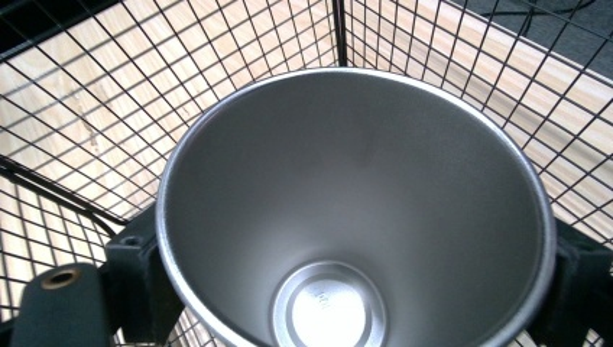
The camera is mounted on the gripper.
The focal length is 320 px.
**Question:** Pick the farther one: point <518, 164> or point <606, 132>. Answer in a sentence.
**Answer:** Of the pair point <518, 164> and point <606, 132>, the one farther out is point <606, 132>.

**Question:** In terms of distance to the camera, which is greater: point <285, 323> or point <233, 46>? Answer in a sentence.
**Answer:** Checking point <285, 323> against point <233, 46>, the farther from the camera turns out to be point <233, 46>.

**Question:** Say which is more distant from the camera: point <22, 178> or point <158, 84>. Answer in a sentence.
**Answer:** Between point <22, 178> and point <158, 84>, the more distant from the lens is point <158, 84>.

